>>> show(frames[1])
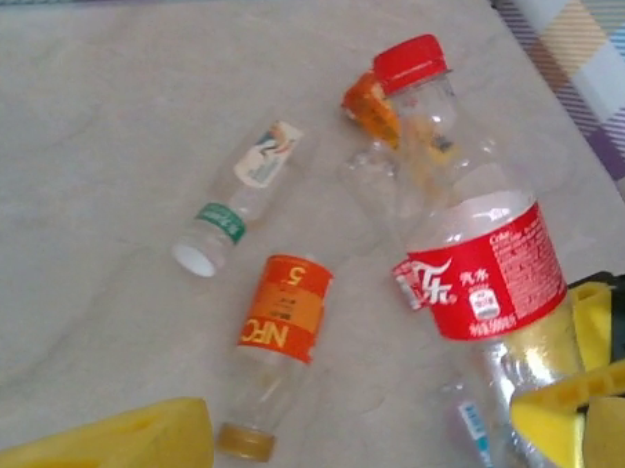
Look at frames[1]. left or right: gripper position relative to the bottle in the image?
left

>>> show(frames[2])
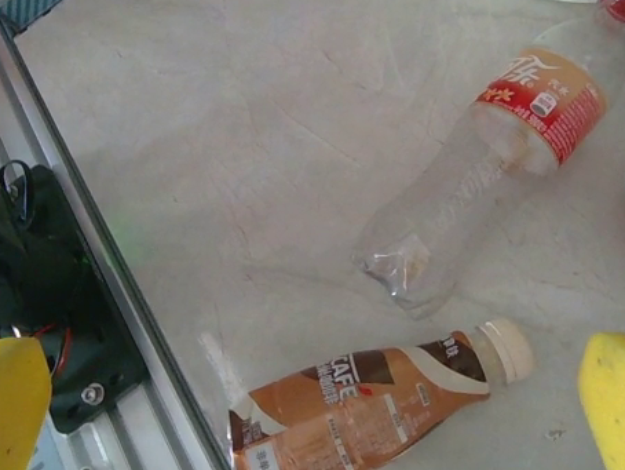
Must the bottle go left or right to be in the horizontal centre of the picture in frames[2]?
left

